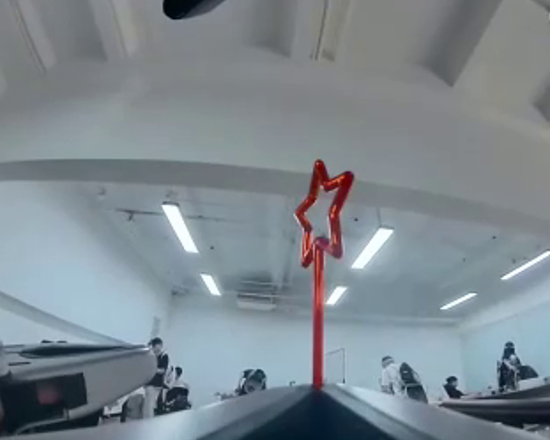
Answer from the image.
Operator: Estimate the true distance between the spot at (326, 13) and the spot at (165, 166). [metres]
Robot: It's about 1.561 metres.
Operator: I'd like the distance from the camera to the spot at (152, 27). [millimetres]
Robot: The spot at (152, 27) sits about 1984 millimetres away.
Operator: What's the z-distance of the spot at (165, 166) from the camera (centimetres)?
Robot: Roughly 146.7 centimetres from the viewpoint.
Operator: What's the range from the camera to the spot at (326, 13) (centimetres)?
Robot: 171.4 centimetres.
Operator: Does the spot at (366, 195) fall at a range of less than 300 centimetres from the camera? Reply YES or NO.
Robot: YES
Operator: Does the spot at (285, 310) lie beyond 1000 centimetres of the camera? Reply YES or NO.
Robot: NO
